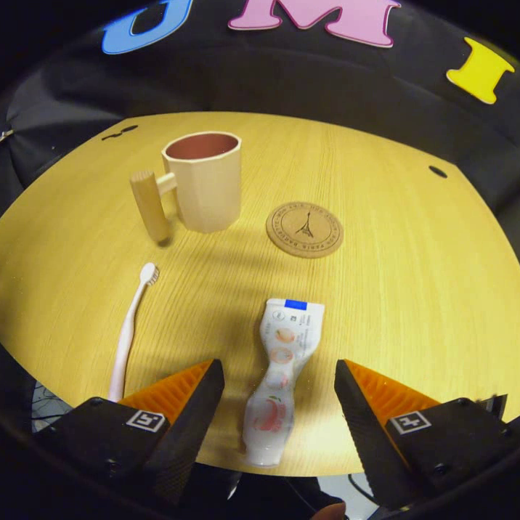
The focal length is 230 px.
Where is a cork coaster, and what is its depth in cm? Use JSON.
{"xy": [303, 226], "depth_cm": 27.4}
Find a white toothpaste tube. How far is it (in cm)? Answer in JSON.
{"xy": [293, 319], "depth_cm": 17.6}
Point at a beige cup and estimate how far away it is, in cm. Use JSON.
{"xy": [202, 154], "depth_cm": 22.9}
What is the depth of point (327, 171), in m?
0.359
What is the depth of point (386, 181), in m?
0.361
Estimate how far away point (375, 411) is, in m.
0.078
